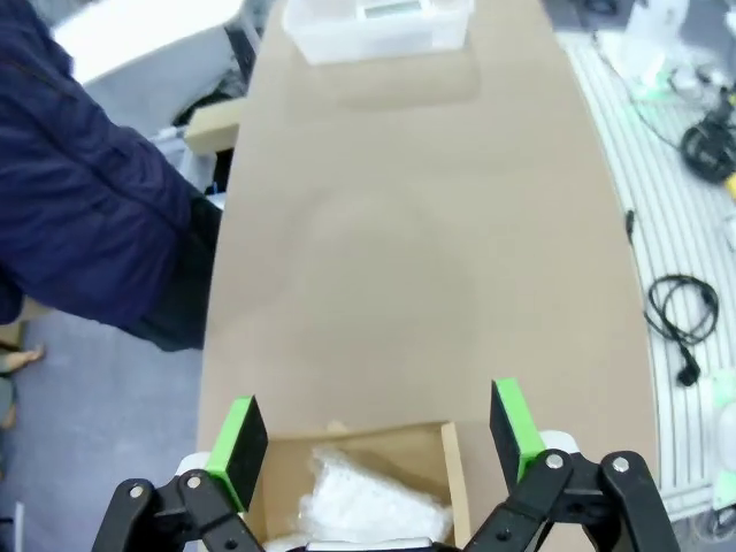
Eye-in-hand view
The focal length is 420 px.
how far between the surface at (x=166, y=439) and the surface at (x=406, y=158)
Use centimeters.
Best guess: 155.9 centimeters.
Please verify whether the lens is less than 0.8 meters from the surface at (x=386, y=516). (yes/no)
Yes
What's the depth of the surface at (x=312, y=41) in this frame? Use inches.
Around 25.0 inches.
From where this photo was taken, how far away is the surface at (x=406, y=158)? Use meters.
It's 0.602 meters away.
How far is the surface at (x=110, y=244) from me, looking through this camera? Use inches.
Looks like 21.5 inches.
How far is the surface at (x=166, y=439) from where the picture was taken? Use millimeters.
Depth: 1531 millimeters.
